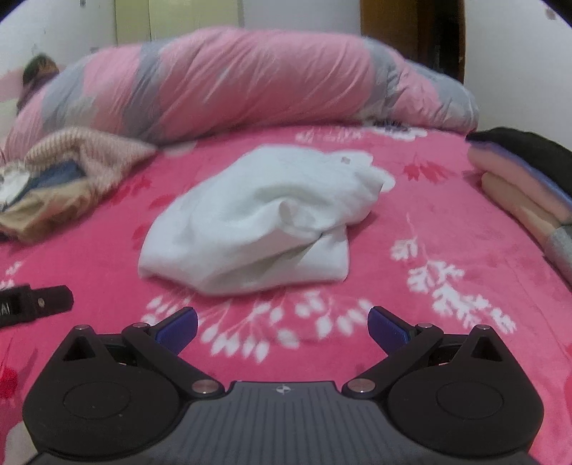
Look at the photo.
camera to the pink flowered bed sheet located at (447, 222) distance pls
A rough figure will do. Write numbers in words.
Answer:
thirty-three centimetres
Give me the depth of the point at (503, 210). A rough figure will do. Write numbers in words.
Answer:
thirty-five centimetres
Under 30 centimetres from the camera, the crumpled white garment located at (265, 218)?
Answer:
yes
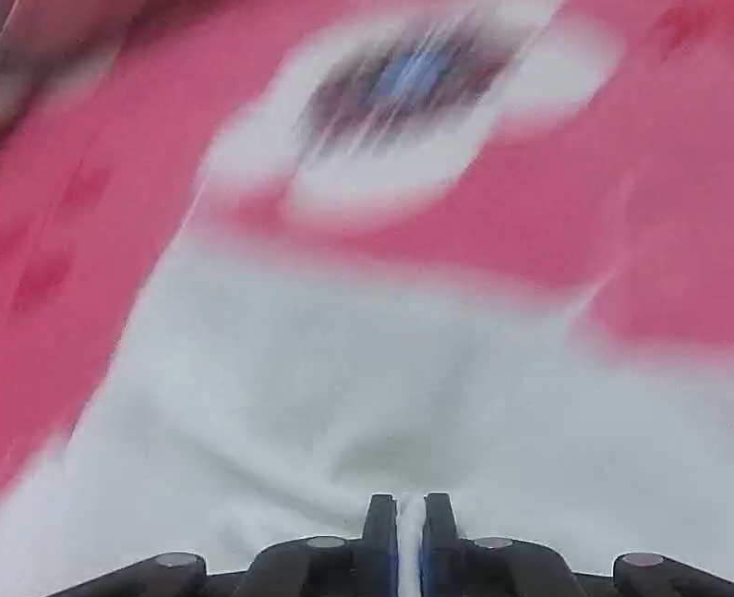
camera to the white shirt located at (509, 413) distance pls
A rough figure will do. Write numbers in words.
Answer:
twenty centimetres
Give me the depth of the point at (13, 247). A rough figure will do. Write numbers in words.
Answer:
forty-one centimetres
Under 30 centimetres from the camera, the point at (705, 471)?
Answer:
yes
